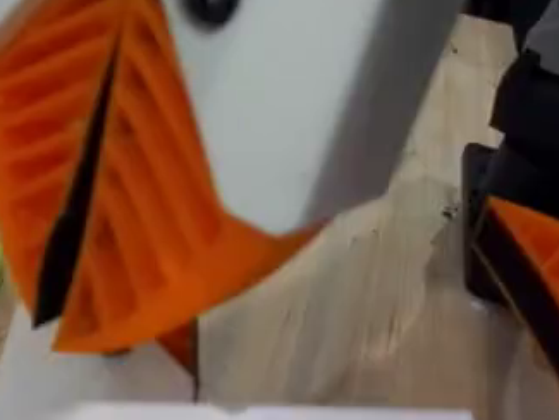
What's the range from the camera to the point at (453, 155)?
59.9 cm.
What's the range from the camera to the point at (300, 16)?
8.8 cm.
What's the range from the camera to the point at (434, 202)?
53.2 cm.
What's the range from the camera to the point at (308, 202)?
9.4 cm.
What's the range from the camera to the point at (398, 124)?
10.2 cm.
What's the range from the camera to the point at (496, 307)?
44.5 cm.
